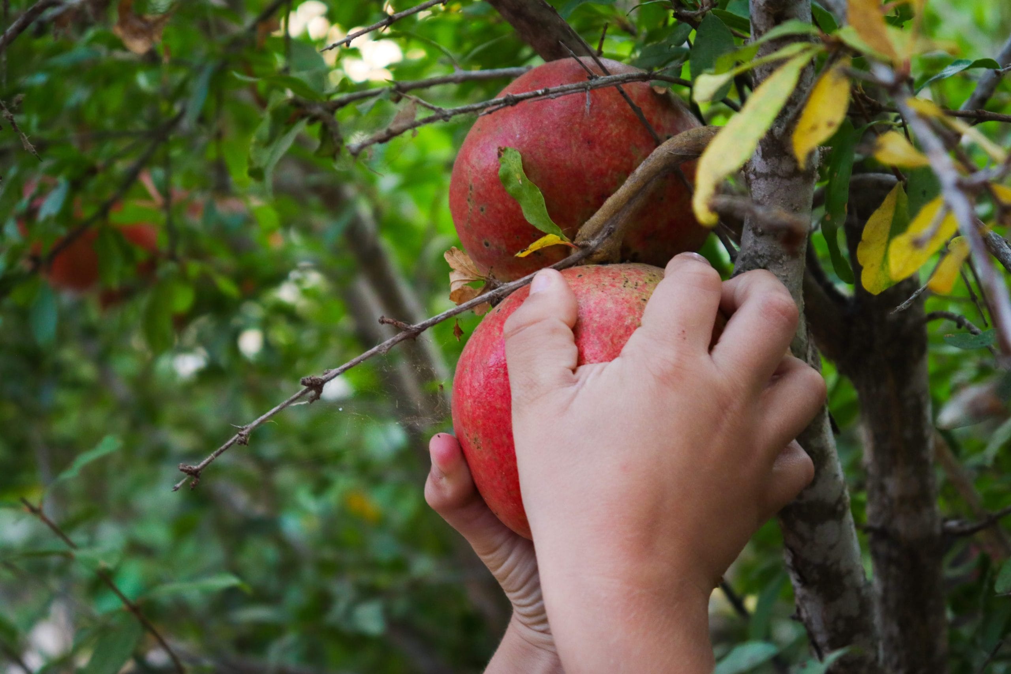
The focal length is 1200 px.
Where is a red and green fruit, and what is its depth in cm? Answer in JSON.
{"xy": [570, 170], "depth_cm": 39.8}
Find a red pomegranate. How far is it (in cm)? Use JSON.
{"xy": [491, 375], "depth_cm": 37.9}
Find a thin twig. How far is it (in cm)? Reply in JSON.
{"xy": [410, 331], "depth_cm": 38.0}
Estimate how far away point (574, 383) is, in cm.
35.6
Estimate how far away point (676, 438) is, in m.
0.344
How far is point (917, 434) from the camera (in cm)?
48.2
